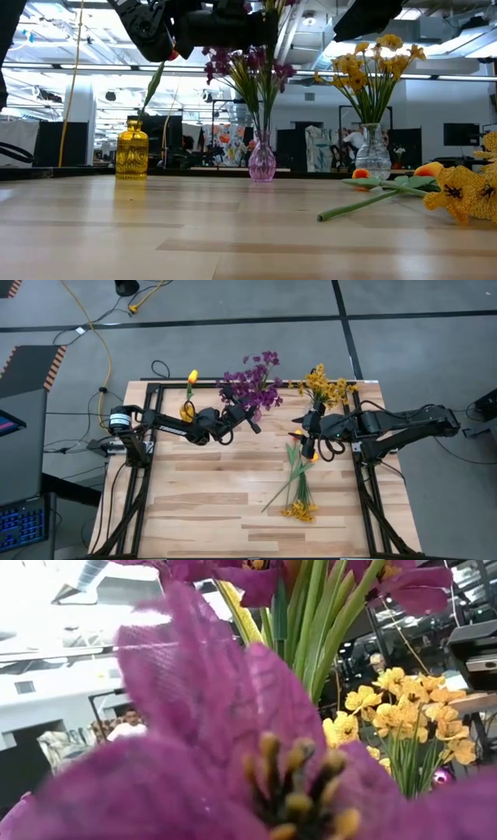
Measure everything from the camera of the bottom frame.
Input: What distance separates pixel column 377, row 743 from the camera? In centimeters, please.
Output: 30.7 cm.
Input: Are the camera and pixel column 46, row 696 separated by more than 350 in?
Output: No.
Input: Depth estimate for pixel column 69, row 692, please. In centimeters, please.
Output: 375.3 cm.
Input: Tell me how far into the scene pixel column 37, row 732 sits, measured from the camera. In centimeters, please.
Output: 354.4 cm.
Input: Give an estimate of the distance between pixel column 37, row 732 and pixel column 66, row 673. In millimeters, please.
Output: 751 mm.
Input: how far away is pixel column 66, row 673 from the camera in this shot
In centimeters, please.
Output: 377.8 cm.
